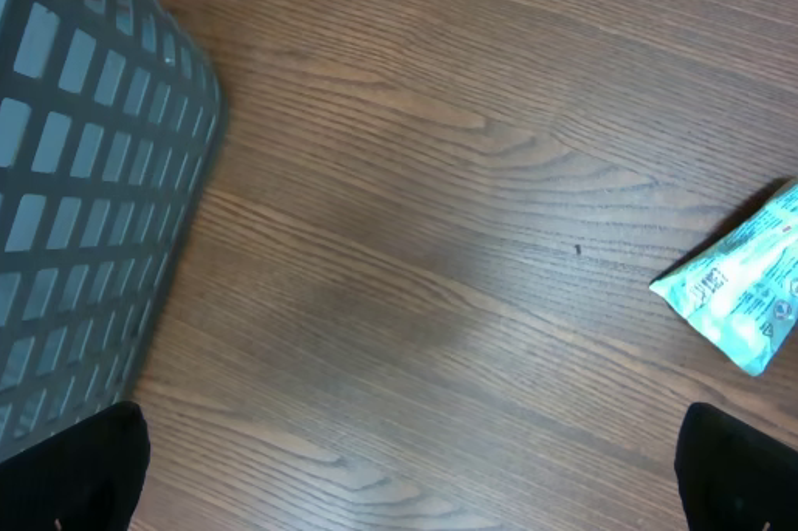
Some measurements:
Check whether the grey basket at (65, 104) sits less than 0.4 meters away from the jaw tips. Yep
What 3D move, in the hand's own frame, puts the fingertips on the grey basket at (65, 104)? 0.147 meters left, 0.035 meters up and 0.153 meters forward
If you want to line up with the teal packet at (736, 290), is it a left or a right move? right
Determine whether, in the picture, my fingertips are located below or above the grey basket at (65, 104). Below
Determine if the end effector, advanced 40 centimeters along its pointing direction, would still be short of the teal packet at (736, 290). Nope
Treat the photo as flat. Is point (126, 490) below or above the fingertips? Below
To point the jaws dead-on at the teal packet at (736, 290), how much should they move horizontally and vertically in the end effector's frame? 0.226 meters right and 0.099 meters down
